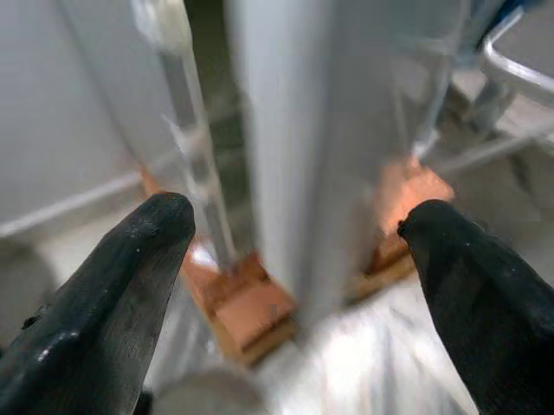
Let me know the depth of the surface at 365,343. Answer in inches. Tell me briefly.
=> In camera coordinates, the surface at 365,343 has a depth of 31.0 in.
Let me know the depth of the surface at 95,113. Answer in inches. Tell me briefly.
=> In camera coordinates, the surface at 95,113 has a depth of 31.9 in.
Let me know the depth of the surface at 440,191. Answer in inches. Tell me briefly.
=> In camera coordinates, the surface at 440,191 has a depth of 30.8 in.
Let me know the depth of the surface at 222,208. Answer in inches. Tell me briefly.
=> In camera coordinates, the surface at 222,208 has a depth of 20.9 in.
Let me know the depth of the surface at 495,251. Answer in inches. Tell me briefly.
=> In camera coordinates, the surface at 495,251 has a depth of 2.7 in.
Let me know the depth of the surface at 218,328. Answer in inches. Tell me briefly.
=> In camera coordinates, the surface at 218,328 has a depth of 32.0 in.
